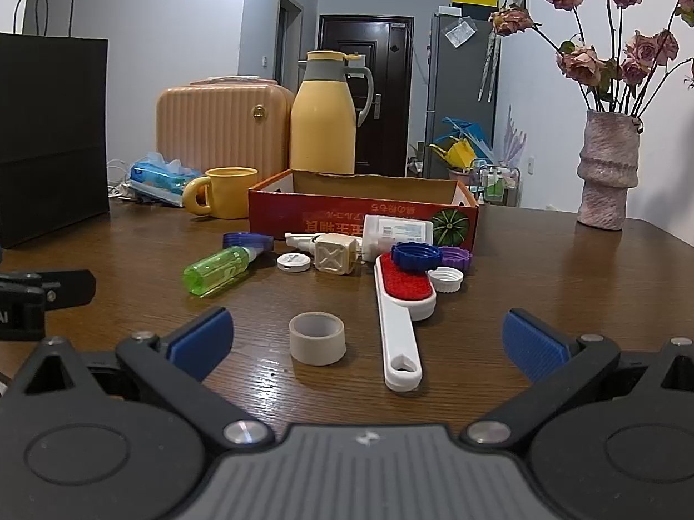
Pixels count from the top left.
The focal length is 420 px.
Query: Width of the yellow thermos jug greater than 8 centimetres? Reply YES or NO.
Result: YES
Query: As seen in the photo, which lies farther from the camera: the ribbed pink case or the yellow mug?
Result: the ribbed pink case
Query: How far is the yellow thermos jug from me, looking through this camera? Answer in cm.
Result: 80.2 centimetres
